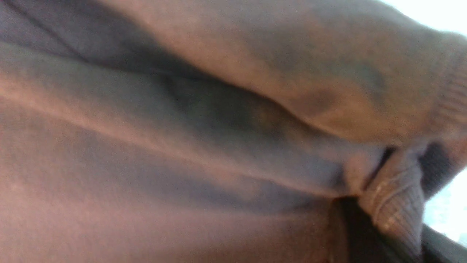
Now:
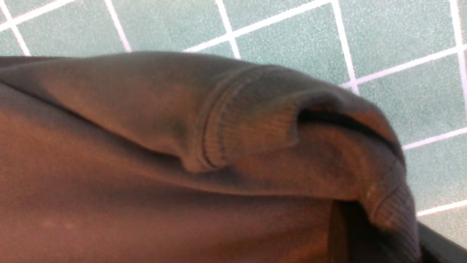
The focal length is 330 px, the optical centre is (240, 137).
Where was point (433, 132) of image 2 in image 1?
out of view
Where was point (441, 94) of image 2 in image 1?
out of view
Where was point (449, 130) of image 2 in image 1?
out of view
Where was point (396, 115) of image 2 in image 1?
out of view
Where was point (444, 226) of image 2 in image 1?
out of view
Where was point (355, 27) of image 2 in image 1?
out of view
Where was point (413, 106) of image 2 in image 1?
out of view
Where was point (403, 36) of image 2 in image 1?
out of view
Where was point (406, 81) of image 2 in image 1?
out of view
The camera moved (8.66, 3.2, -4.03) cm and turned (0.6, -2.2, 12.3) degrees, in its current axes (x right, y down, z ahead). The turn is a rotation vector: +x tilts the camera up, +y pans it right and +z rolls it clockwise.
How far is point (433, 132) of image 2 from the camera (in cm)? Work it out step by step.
Same point in image 1: out of view, so can't triangulate
Depth ≈ 19.3 cm
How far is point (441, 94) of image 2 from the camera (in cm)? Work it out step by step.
Same point in image 1: out of view, so can't triangulate
Depth ≈ 18.6 cm
